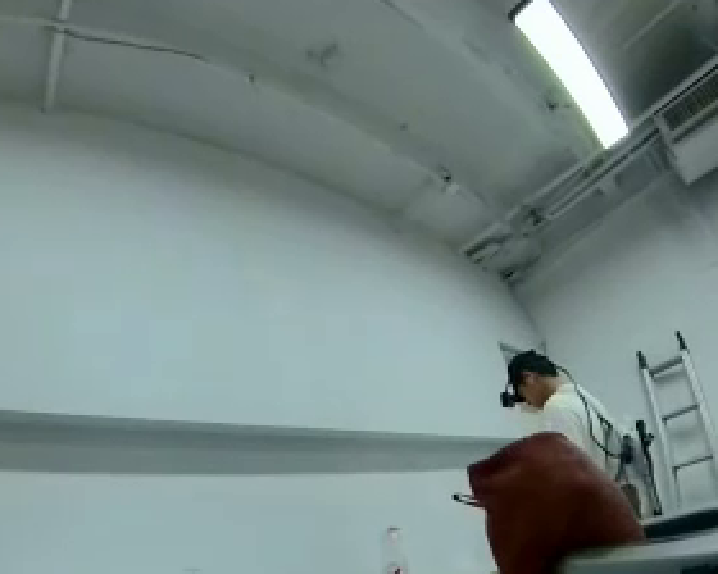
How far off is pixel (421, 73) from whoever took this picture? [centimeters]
235.5 cm
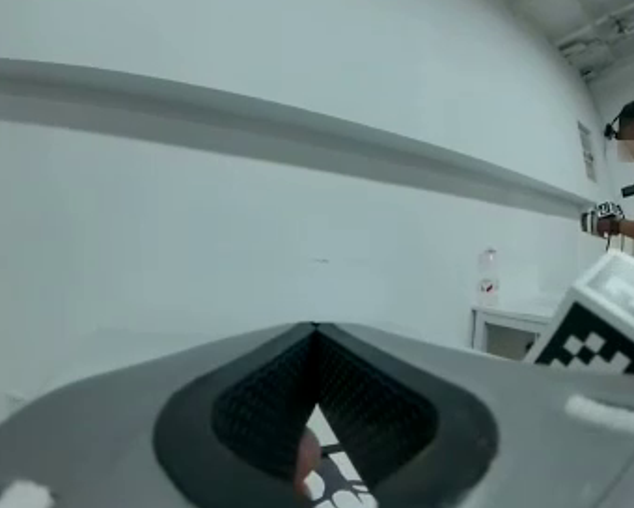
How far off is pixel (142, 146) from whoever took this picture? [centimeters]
76.4 cm
